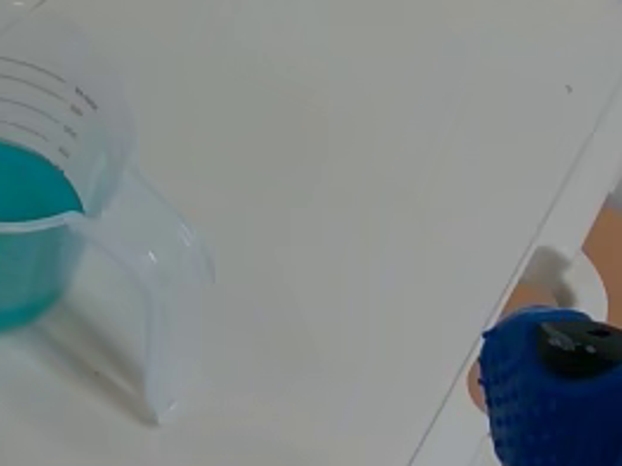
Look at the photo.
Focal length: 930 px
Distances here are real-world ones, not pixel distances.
the point at [604, 43] ↔ the point at [100, 121] distance: 15.1 inches
the point at [308, 289]/the point at [604, 43] farther from lens: The point at [604, 43]
sensor-to-point at [100, 121] distance: 12.6 inches
the point at [266, 327] observed depth: 15.4 inches
camera range to the point at [455, 67]: 21.1 inches
depth reading for the point at [526, 102]: 21.3 inches
viewer distance to the point at [379, 223]: 17.7 inches
3D dist the point at [308, 289] to the point at [455, 67]: 7.4 inches
